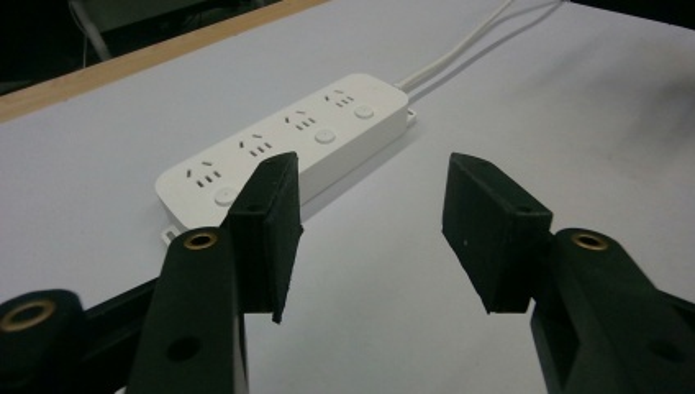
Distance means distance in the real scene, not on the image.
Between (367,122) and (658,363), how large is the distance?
0.802ft

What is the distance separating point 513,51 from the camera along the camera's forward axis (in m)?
0.41

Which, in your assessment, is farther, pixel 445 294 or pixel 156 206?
pixel 156 206

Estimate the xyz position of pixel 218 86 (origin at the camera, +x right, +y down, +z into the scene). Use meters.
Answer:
(-0.135, -0.117, 0.373)

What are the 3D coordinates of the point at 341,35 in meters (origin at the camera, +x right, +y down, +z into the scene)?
(-0.008, -0.205, 0.450)

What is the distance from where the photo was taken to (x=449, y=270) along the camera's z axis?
22.3 cm

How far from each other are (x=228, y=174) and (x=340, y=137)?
0.08 meters

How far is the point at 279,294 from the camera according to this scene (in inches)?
3.32

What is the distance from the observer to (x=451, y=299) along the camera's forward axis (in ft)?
0.69

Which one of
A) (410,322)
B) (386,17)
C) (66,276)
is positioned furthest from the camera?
(386,17)

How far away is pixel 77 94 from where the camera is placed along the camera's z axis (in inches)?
15.26

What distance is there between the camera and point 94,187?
0.28 metres

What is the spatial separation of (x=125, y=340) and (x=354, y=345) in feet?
0.48

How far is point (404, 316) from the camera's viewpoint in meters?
0.20

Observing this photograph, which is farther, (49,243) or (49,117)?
(49,117)

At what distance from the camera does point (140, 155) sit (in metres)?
0.30

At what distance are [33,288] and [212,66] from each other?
27.6cm
